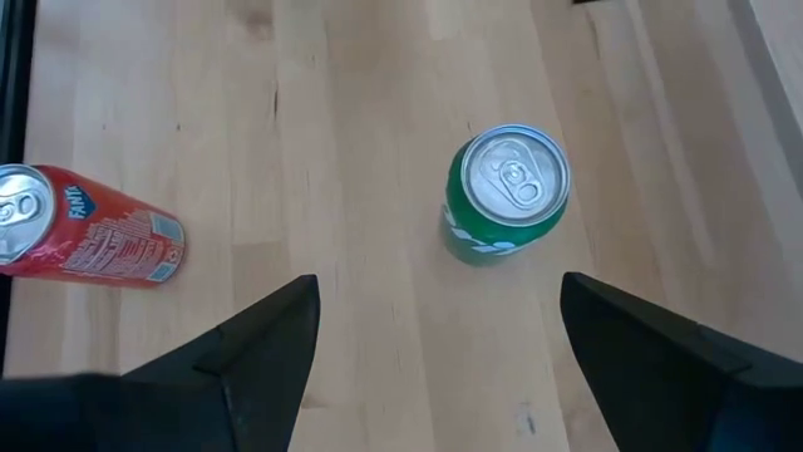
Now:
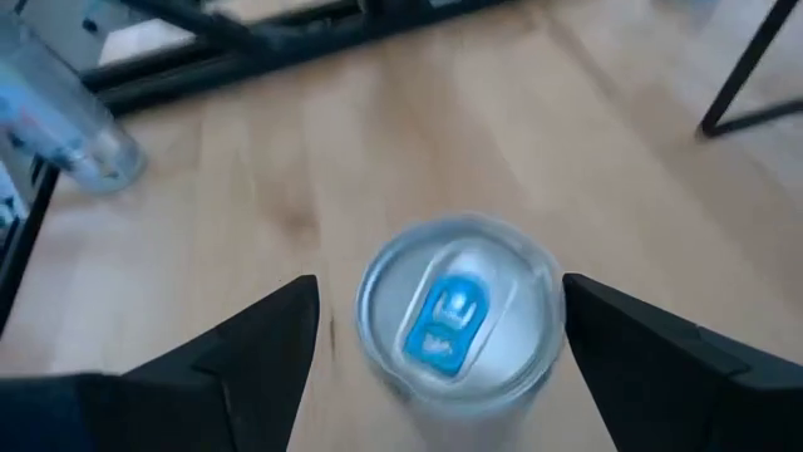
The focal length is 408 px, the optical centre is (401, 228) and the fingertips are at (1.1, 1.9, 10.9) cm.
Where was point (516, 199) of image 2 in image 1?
[424, 27]
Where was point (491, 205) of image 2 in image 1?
[405, 29]
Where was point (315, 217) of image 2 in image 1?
[271, 19]
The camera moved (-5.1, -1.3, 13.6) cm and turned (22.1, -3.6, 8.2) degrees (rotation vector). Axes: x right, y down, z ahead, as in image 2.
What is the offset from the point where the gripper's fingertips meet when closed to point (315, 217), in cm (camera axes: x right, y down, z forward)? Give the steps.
Match in image 1: (271, 19)
Lens distortion: small, but the shift is too small to rely on once the turn is undone
Estimated depth ≈ 30.2 cm
Right of the camera = (x − centre x) × depth ÷ focal length = (315 − 401) × 30.2 ÷ 408 = -6.4 cm
Down from the camera = (y − centre y) × depth ÷ focal length = (217 − 228) × 30.2 ÷ 408 = -0.8 cm
Offset = (right, down, depth) − fingertips = (-6.4, -0.8, 30.2) − (1.1, 1.9, 10.9) = (-7.5, -2.7, 19.3) cm
Would the fingertips close on that exact spot? no
